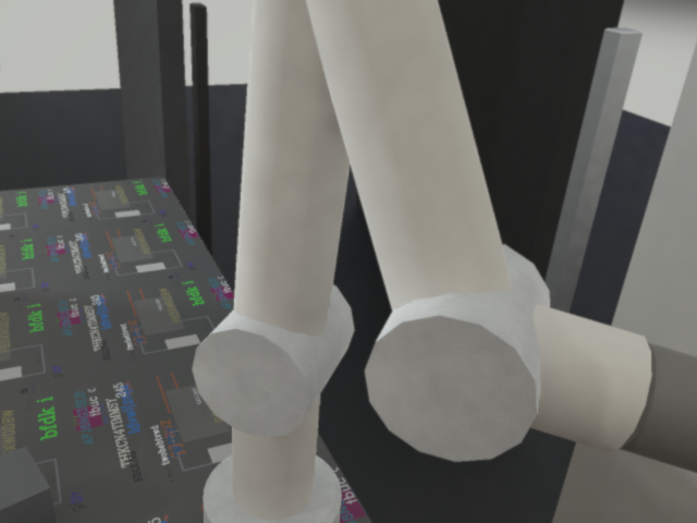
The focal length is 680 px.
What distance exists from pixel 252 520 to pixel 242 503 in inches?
0.46

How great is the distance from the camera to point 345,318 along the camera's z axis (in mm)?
397

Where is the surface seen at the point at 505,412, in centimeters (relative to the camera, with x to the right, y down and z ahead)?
(6.0, 5.8, 26.2)

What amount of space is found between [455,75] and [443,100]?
19mm

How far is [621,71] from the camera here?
149.0cm

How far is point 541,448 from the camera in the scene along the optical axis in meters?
1.76

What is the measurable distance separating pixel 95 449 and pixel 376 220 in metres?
0.34

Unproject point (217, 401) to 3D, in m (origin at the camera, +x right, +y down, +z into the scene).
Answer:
(-0.072, 0.076, 0.370)

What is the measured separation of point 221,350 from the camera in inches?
13.89

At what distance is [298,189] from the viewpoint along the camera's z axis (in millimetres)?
314

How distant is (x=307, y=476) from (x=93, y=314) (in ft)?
1.13

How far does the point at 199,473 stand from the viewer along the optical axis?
49.0cm

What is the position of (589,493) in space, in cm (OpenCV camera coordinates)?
(36.1, 34.7, 102.7)

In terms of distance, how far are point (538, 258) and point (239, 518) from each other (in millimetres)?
1762

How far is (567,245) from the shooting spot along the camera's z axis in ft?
5.49

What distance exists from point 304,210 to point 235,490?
20.1cm

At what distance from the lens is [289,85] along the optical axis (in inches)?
11.46

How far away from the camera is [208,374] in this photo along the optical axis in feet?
1.19
